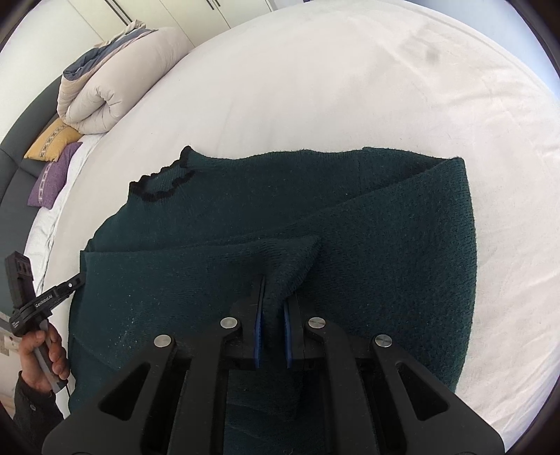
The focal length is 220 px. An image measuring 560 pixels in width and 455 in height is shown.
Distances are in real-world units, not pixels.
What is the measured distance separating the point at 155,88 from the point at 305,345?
115.6cm

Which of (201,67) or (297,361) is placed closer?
(297,361)

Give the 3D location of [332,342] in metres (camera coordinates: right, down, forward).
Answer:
(0.020, 0.042, 0.067)

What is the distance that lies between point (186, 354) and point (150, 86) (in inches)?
52.71

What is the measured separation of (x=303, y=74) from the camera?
0.988 ft

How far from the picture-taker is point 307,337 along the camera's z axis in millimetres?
76

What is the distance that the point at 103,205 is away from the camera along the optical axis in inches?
15.49

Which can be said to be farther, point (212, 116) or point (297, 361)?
point (212, 116)

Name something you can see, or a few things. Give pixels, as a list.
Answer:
- purple pillow [49,179]
- yellow pillow [53,144]
- rolled beige duvet [105,84]

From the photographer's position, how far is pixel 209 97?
0.40m

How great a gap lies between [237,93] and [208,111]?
6.7cm

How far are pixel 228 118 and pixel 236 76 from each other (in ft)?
0.60

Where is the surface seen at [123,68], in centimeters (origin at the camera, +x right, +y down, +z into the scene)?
(-79.0, -81.0, 68.3)

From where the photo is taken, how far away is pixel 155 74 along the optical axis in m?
0.87

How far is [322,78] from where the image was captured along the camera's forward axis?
27.4cm

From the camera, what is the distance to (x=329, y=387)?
0.05 metres

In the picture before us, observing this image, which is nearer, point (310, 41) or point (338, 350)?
point (338, 350)

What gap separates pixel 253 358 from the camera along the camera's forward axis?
0.215 feet
